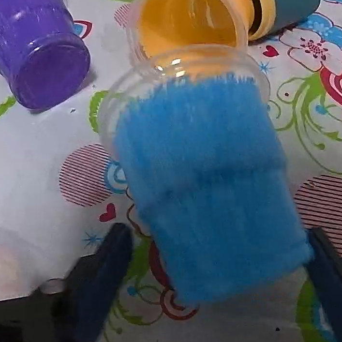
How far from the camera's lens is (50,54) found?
146mm

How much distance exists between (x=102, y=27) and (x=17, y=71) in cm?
11.7

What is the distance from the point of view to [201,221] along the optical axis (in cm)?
8.9

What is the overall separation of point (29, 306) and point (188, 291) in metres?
0.050

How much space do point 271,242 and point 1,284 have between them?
0.409 ft

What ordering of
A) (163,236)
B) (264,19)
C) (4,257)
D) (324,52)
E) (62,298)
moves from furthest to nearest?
(324,52) → (264,19) → (4,257) → (163,236) → (62,298)

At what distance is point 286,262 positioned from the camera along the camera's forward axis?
3.35 inches

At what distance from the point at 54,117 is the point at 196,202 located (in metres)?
0.127

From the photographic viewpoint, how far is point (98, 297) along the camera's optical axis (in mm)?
85

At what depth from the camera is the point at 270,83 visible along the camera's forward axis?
19.4 centimetres

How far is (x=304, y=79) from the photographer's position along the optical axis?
0.203 m

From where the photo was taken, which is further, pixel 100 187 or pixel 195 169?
pixel 100 187

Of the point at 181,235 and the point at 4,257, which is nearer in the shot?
the point at 181,235

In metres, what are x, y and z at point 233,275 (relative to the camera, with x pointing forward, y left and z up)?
(0.086, -0.018, -0.032)

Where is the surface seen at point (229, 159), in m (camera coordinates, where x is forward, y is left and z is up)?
(0.089, -0.018, 0.003)

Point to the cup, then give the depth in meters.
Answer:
(208, 180), 0.089 meters

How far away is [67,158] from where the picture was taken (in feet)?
0.527

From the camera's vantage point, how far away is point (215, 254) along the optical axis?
0.287 feet
